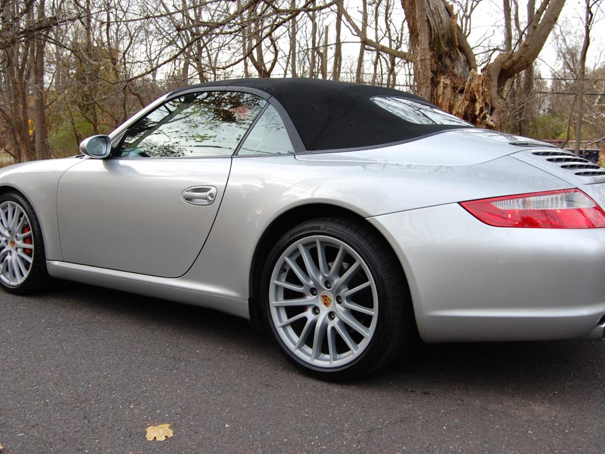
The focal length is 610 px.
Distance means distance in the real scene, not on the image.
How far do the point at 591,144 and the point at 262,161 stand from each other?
794 inches

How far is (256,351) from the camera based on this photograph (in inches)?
130

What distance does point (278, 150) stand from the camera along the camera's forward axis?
319 cm

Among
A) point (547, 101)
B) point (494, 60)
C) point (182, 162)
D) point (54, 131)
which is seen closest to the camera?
point (182, 162)

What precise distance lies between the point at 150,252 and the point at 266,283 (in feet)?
2.75

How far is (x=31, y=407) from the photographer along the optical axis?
2.55 m

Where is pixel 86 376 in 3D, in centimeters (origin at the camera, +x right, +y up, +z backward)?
(-103, -71, -290)

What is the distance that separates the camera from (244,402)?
2.64 metres

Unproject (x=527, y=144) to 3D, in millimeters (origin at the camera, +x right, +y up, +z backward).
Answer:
(1112, 404, -3024)

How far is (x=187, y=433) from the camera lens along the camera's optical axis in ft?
7.73

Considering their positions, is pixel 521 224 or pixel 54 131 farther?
pixel 54 131

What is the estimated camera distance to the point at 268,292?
118 inches

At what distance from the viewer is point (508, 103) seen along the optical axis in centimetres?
1426

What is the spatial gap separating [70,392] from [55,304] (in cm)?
156

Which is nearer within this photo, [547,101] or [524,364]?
[524,364]

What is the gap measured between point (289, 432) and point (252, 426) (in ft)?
0.51

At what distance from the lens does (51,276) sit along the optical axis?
14.0 feet

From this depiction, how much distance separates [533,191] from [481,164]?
0.26 meters

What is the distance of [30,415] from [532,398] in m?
2.14

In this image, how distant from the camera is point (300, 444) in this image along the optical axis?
228 centimetres

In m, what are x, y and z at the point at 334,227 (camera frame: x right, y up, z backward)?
(0.15, 0.00, -2.78)

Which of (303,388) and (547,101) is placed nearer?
(303,388)

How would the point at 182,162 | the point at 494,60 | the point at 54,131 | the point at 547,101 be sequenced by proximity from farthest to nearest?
the point at 54,131 > the point at 547,101 > the point at 494,60 > the point at 182,162
